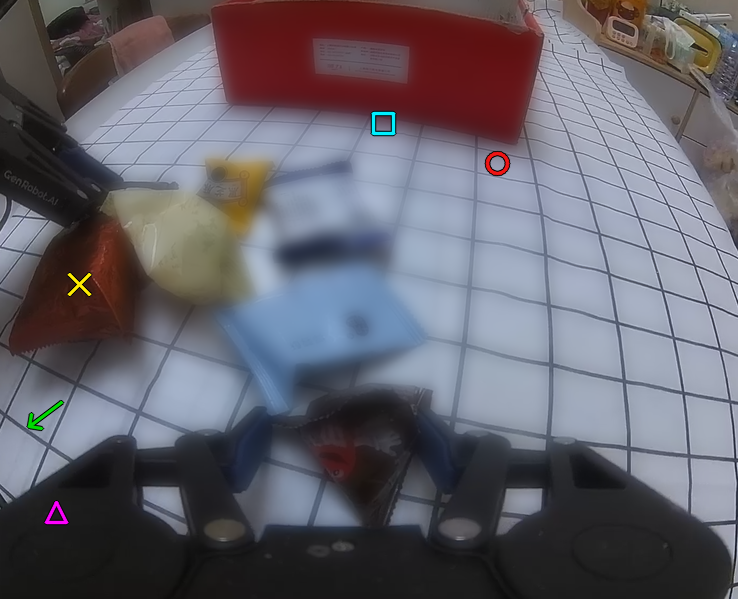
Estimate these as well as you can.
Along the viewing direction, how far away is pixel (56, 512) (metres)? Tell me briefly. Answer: Around 0.045 metres.
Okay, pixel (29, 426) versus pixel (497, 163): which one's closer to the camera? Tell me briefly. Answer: Pixel (29, 426) is the nearer one.
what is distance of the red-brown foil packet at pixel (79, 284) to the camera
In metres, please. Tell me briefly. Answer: Roughly 0.149 metres.
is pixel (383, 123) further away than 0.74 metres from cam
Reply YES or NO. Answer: NO
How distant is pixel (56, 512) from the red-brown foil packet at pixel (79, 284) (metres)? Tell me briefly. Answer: Estimated: 0.139 metres.
